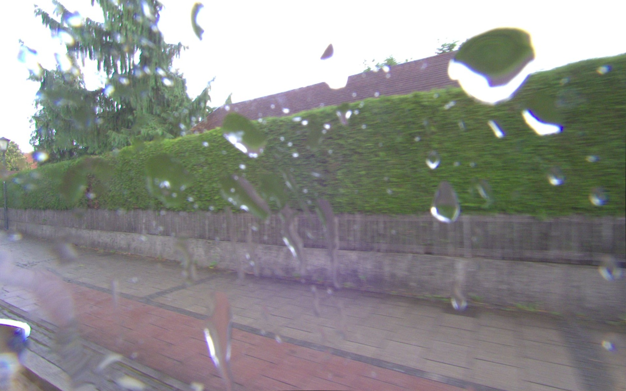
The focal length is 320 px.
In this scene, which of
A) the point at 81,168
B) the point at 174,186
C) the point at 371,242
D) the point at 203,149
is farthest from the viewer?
the point at 81,168

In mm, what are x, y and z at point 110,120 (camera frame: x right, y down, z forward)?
(-7030, -2695, 11107)

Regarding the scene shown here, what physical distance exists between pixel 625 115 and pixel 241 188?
510 centimetres

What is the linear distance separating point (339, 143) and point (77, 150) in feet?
58.7

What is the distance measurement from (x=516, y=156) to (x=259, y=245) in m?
3.98

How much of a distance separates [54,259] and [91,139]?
17.5 feet

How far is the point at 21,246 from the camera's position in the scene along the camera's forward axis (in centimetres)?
965

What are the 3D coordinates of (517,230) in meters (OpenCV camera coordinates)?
(2.38, 0.32, 3.73)

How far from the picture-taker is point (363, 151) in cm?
457

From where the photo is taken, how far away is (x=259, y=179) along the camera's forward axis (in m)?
5.50

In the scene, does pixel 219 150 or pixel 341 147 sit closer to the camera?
pixel 341 147

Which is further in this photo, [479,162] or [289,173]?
[289,173]

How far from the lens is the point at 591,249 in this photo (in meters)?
3.43

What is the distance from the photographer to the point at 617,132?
3266 millimetres

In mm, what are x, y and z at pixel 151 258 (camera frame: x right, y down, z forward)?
(-3614, 1231, 7159)

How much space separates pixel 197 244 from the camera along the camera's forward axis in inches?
256

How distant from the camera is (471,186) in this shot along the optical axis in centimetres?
390

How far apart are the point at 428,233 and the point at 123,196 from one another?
24.3 feet

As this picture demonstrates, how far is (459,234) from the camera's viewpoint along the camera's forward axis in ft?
13.3

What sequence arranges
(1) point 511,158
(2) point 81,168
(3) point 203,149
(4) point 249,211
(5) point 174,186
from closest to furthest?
(1) point 511,158
(4) point 249,211
(3) point 203,149
(5) point 174,186
(2) point 81,168

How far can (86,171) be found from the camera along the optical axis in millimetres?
9189

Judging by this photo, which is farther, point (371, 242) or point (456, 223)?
point (371, 242)

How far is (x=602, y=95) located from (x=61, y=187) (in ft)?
43.5
